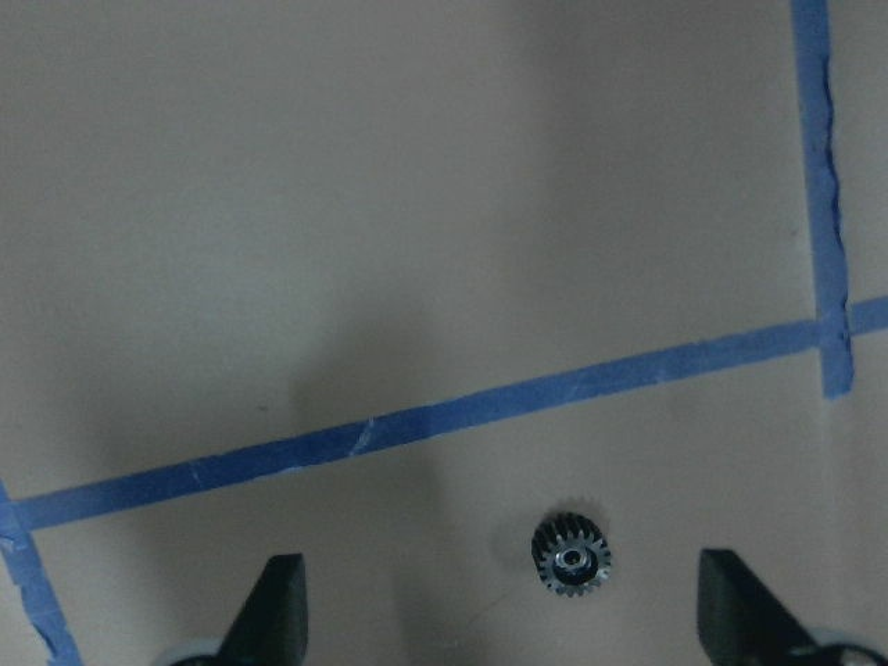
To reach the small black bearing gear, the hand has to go right.
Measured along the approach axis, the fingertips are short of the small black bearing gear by 0.029 m.
